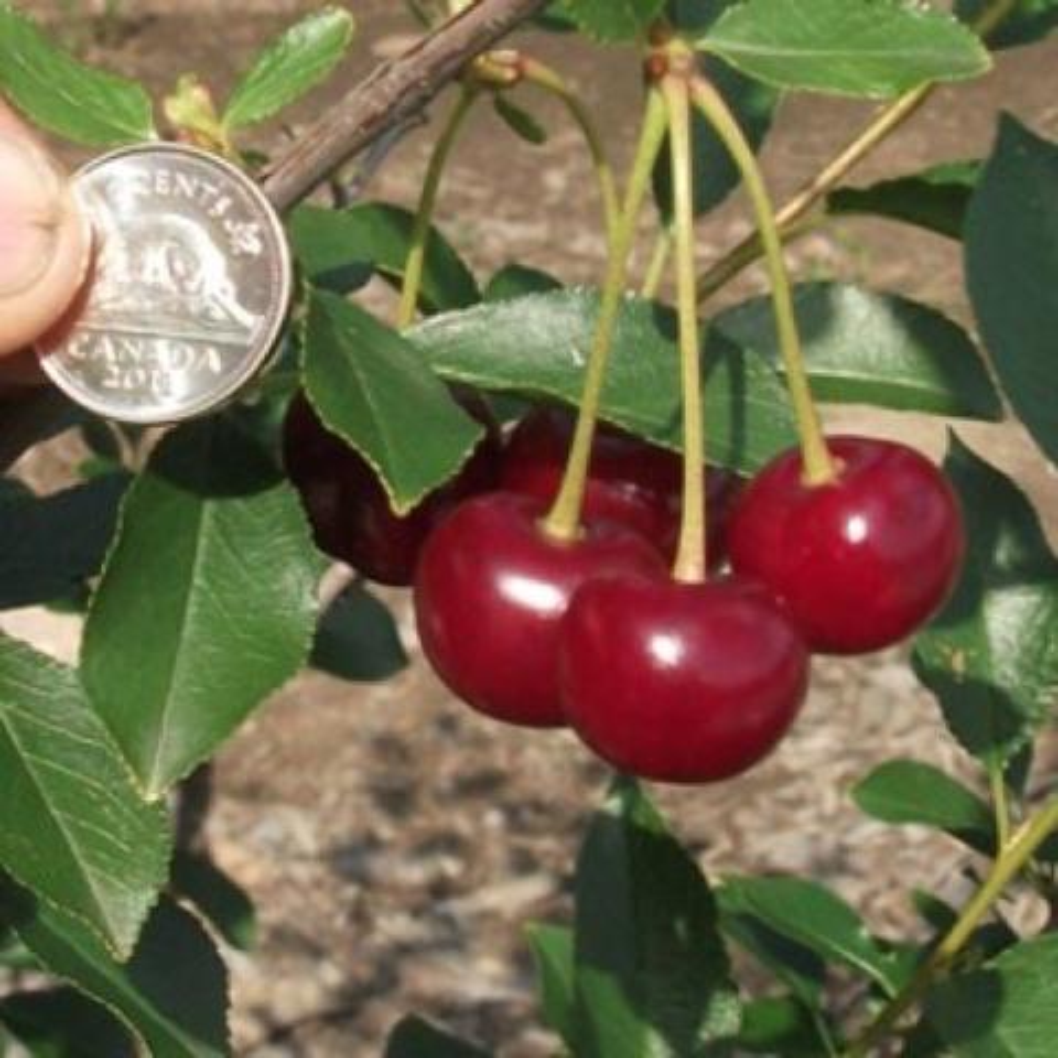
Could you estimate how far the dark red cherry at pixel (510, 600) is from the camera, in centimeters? around 31.4 cm
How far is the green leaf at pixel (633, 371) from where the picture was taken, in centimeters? around 33.3 cm
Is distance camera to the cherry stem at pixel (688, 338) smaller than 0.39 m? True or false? true
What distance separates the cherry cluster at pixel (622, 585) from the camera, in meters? around 0.310 m
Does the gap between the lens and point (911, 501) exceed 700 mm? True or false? false
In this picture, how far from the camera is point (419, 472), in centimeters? around 30.7 cm
